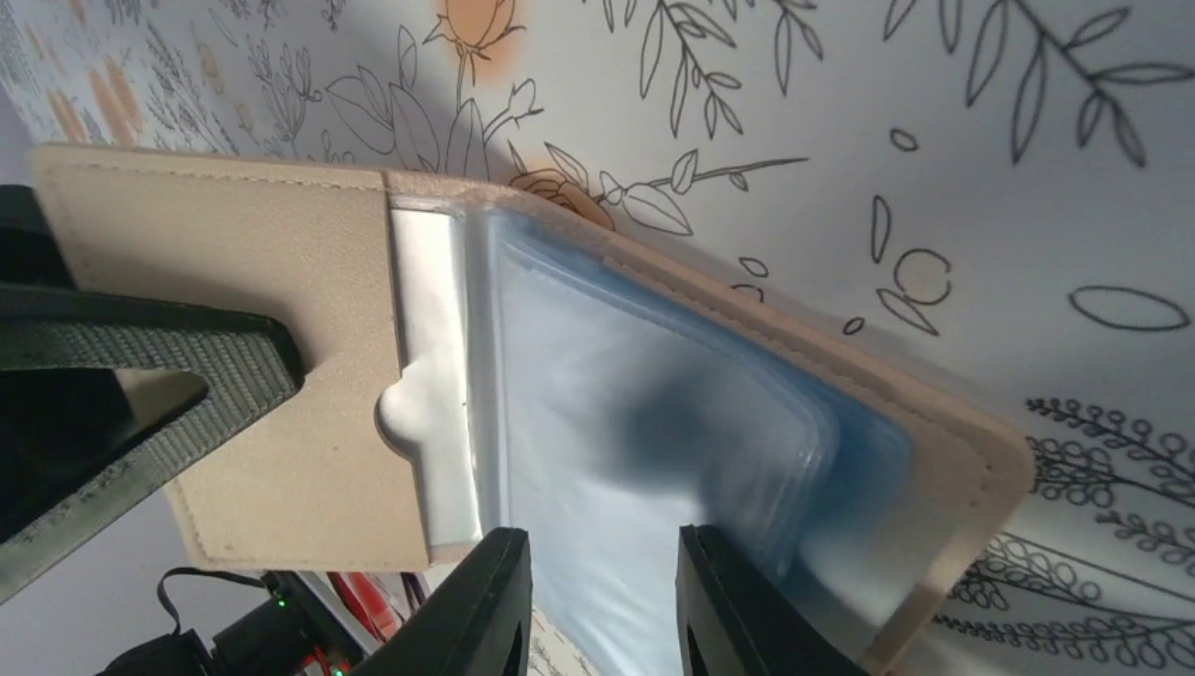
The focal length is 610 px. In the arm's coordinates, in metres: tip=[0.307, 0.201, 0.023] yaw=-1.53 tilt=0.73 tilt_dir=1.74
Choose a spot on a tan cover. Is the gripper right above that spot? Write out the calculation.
Tan cover: pixel (221, 218)
Where the gripper would land: (654, 520)
Offset right in the picture ~ -0.071 m
Offset up in the picture ~ 0.046 m
Picture right, in the arm's axes = (cos(yaw), sin(yaw)) = (cos(-1.53), sin(-1.53)) = (0.041, -0.999)
Picture up, in the arm's axes = (-sin(yaw), cos(yaw)) = (0.999, 0.041)
Move = offset right * picture right + offset up * picture up = -0.071 * (0.041, -0.999) + 0.046 * (0.999, 0.041) = (0.043, 0.073) m
Target = tip + move = (0.307, 0.201) + (0.043, 0.073) = (0.350, 0.274) m
Distance to move = sqrt(0.043**2 + 0.073**2) = 0.085 m
Lined up (within 0.02 m)? 0.085 >= 0.02, so no
